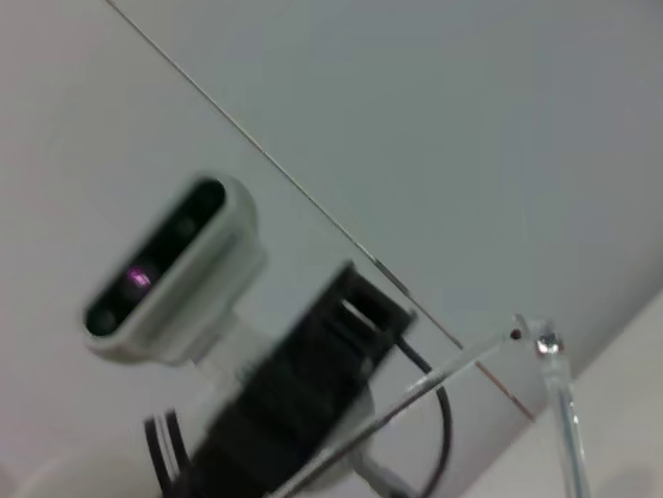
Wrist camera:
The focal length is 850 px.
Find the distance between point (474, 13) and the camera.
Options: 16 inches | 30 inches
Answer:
30 inches
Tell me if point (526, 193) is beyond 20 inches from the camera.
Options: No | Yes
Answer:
Yes
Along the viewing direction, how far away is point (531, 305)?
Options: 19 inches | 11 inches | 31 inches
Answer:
31 inches
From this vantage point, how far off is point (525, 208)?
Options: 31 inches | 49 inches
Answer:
31 inches
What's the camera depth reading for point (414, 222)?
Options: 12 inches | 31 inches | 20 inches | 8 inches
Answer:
31 inches
